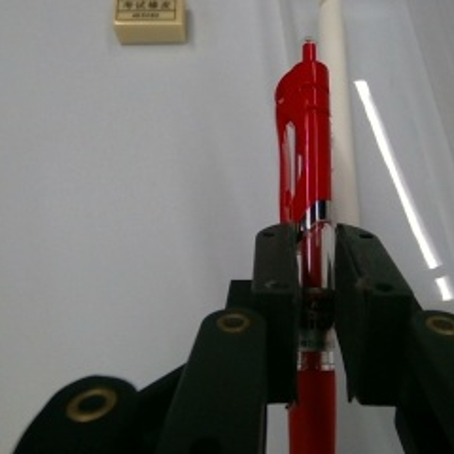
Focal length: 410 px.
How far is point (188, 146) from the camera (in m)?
0.183
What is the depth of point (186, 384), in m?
0.053
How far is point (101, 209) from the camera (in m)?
0.172
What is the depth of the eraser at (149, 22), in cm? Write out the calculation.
Actual span: about 3.3 cm
Edge pixels: (114, 22), (186, 22)
Span in pixels = 186 - 114 = 72 px
Distance = focal length * actual span / span in pixels = 410 * 3.3 / 72 = 18.8 cm
